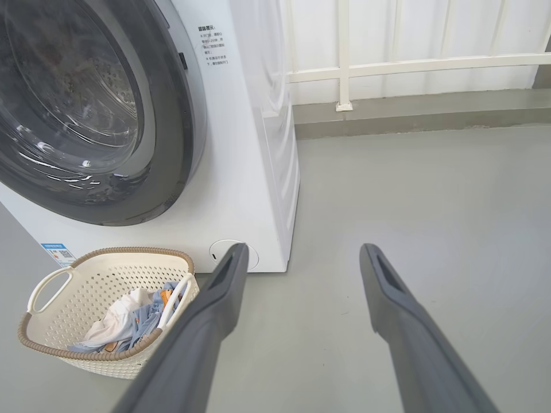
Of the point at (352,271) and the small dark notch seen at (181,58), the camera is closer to the small dark notch seen at (181,58).
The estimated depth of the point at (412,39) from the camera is 104.1cm.
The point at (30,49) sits 45.4cm from the camera.
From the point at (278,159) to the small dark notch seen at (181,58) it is 26.0cm.
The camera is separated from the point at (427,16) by 98.7cm.
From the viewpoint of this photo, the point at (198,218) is 55.1cm away.
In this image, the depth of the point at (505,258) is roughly 57.2cm.
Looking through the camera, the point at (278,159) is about 55.5cm away.
